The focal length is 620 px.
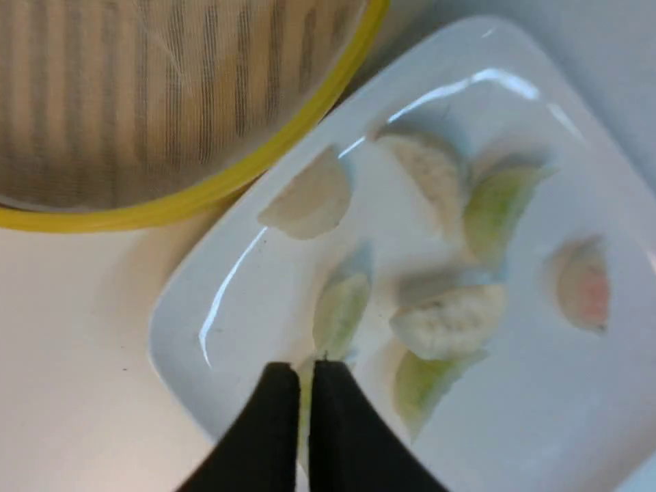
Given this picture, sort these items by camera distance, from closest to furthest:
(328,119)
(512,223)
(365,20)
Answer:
1. (365,20)
2. (328,119)
3. (512,223)

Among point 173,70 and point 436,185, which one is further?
point 436,185

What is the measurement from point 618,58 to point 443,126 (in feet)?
0.317

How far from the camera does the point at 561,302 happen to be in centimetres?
30.5

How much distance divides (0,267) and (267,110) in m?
0.142

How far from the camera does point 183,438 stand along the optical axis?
293 mm

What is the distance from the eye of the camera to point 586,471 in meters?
0.315

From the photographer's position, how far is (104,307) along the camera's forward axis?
282 millimetres

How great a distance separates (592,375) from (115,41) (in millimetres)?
266

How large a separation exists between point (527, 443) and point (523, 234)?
10.3 centimetres

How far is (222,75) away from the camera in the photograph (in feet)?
0.808

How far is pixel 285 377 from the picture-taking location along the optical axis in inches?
4.17

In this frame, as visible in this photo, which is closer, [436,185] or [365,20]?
[365,20]

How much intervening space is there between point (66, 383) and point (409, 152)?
0.191m

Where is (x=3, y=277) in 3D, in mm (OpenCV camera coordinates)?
(-147, 14, 273)

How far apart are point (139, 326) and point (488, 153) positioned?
0.596 ft

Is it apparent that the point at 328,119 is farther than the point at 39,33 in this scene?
Yes

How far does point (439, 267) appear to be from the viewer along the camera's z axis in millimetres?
291

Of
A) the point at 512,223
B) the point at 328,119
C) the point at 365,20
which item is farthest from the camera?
the point at 512,223

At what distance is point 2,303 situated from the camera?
0.275 m

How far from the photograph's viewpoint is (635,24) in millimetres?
306

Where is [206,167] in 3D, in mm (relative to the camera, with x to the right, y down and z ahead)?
(-49, -31, 245)

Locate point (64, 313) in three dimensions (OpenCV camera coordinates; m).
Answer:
(-0.122, 0.031, 0.279)
